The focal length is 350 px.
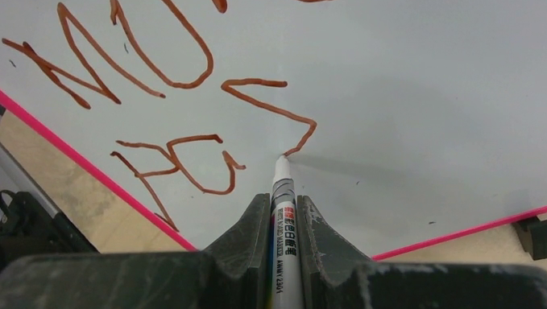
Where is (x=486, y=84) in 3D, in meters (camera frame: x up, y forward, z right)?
(0.034, 0.160, 0.102)

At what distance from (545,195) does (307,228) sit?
19.7 cm

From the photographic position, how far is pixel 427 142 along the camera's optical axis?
185 mm

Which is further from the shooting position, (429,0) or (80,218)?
(80,218)

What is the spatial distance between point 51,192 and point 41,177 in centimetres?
2.9

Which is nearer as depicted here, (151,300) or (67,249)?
(151,300)

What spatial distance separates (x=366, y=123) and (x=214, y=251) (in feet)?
0.390

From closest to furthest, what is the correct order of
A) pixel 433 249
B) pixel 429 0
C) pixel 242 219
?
1. pixel 242 219
2. pixel 429 0
3. pixel 433 249

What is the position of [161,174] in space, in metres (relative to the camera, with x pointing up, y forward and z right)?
(-0.011, 0.205, -0.064)

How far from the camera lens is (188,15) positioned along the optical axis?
14.2cm

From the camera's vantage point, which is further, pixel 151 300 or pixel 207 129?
pixel 207 129

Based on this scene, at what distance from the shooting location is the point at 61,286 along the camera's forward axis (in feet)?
0.110

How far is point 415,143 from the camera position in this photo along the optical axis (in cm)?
18.6

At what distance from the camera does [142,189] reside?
0.213 meters

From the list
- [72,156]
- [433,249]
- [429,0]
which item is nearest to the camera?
[429,0]

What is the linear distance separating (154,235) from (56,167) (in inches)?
6.94

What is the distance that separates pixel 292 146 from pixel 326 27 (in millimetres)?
67

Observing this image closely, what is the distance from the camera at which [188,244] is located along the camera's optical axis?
248 millimetres

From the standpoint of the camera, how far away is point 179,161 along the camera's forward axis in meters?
0.198

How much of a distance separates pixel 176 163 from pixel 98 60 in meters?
0.067

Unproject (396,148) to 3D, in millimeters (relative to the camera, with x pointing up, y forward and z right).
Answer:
(3, 189, 68)

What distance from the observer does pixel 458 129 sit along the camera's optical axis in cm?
17.9

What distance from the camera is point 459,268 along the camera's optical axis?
1.33 inches
